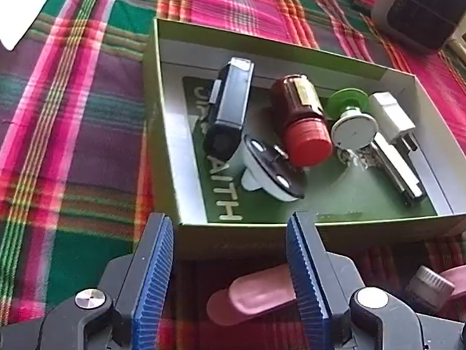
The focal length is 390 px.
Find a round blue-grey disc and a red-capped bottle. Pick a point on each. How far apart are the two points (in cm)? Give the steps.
Round blue-grey disc: pixel (269, 171), depth ≈ 20.0 cm
Red-capped bottle: pixel (301, 117), depth ≈ 23.7 cm
Difference in the image plane ≈ 3.7 cm
Depth difference = 23.7 − 20.0 = 3.7 cm
Total distance = √(difference in the image plane² + depth difference²) = √(3.7² + 3.7²) = 5.2 cm
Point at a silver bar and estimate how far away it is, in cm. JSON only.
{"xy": [399, 168], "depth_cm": 26.8}
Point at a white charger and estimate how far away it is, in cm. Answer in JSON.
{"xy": [393, 117], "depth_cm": 29.3}
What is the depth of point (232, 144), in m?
0.218
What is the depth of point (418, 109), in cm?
32.4
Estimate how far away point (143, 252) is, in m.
0.097
